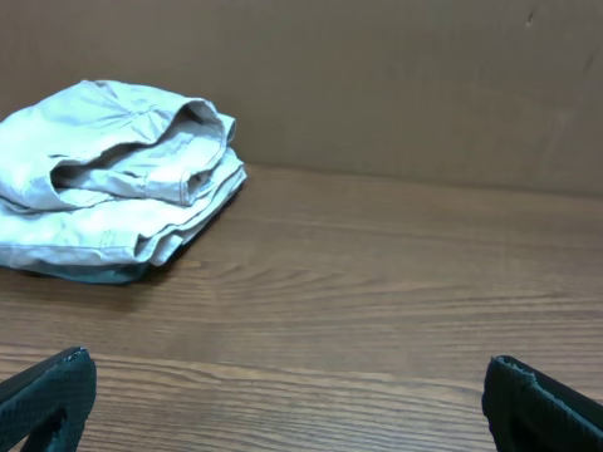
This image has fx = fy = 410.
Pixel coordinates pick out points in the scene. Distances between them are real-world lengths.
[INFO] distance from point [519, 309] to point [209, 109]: 38 cm
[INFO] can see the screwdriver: No
